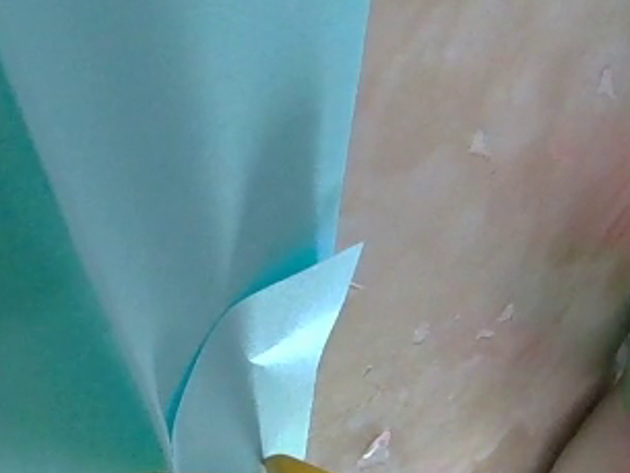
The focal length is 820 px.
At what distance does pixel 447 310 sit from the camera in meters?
0.222

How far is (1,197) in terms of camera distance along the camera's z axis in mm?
97

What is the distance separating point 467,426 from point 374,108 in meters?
0.164

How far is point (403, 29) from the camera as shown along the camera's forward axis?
14.5 cm

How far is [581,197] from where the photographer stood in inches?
9.77

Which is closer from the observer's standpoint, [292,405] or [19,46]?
[19,46]

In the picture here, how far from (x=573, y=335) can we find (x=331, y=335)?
0.531 feet

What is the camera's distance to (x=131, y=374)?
0.420 ft

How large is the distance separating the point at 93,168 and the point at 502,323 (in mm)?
176

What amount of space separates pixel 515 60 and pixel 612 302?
0.175 metres

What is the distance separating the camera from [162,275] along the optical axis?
0.407 ft

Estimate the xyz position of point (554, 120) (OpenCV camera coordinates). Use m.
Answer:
(0.057, -0.028, 0.209)

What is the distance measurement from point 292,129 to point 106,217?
37mm

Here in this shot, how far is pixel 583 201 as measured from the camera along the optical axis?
25.2cm

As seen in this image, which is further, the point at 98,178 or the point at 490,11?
the point at 490,11

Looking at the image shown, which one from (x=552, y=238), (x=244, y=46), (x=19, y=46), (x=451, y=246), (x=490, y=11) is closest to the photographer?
(x=19, y=46)

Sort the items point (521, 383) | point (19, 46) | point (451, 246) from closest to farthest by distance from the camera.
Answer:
point (19, 46), point (451, 246), point (521, 383)

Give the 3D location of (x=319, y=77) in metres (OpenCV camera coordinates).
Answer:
(0.000, -0.026, 0.133)

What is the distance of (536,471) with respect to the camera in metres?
0.387

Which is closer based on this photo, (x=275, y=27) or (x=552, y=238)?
(x=275, y=27)

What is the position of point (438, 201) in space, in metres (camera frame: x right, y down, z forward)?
(0.027, -0.008, 0.187)

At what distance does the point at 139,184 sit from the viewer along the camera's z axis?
11.2 cm

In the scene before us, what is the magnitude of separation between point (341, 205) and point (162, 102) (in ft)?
0.191
